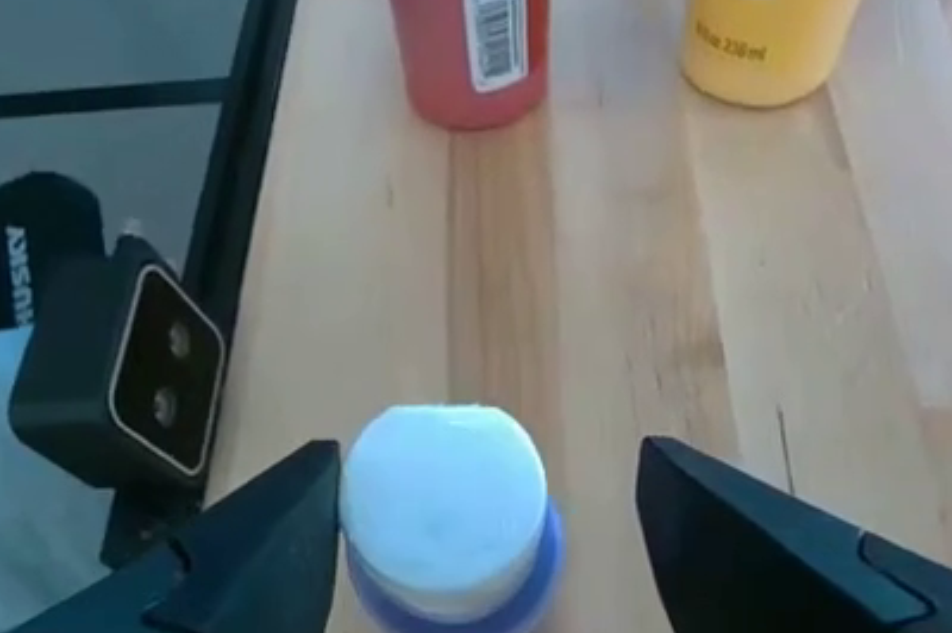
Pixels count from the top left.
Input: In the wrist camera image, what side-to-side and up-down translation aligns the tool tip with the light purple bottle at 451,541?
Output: left: 9 mm / down: 1 mm
